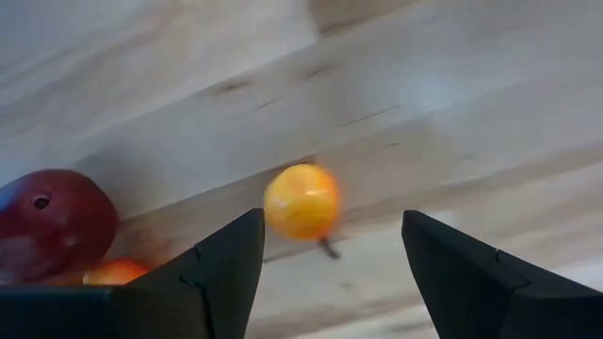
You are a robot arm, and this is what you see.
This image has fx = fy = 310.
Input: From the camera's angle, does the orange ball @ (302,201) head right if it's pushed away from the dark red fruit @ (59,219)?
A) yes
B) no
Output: A
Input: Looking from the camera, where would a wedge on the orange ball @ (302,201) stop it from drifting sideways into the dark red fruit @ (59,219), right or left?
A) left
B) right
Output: A
